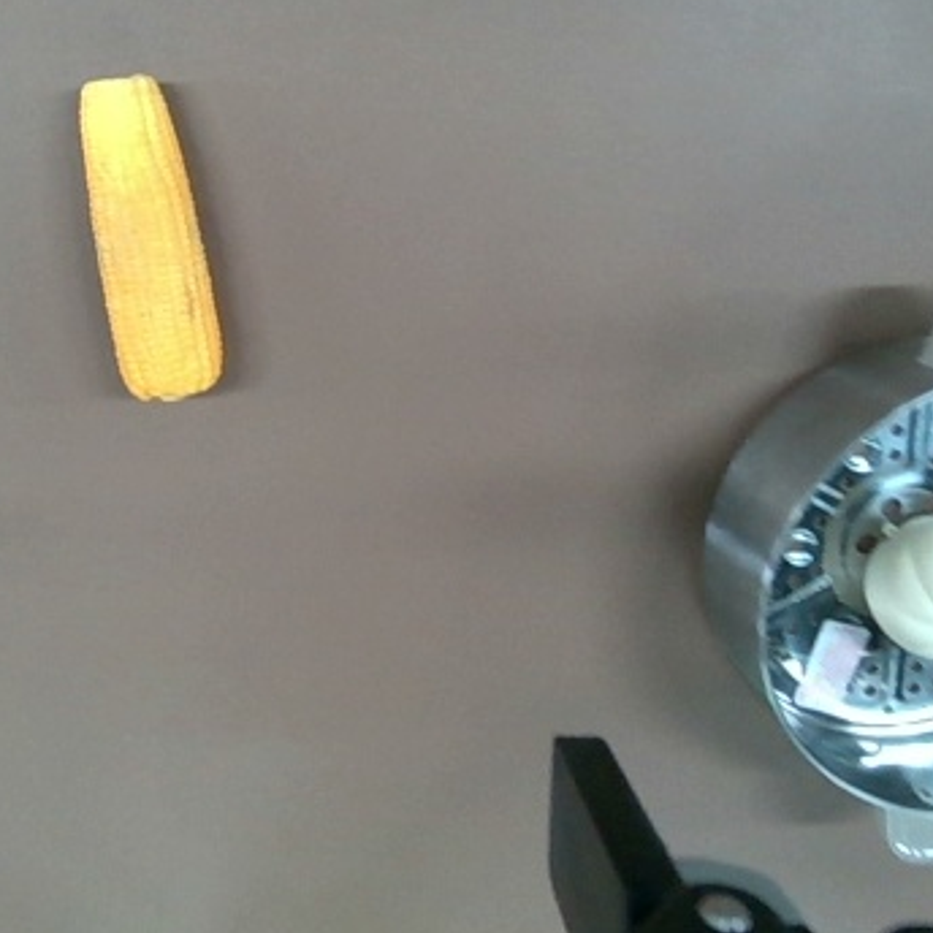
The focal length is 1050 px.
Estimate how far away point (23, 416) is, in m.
0.549
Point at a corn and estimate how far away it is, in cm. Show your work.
Location: (155, 272)
Endpoints: (115, 79), (179, 396)
Size in pixels = sqrt((179 - 115)^2 + (396 - 79)^2) = 323 px
True size ≈ 14.9 cm
Distance = focal length * true size / size in pixels = 1050 * 14.9 / 323 = 48.4 cm
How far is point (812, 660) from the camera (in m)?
0.584
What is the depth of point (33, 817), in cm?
61.0
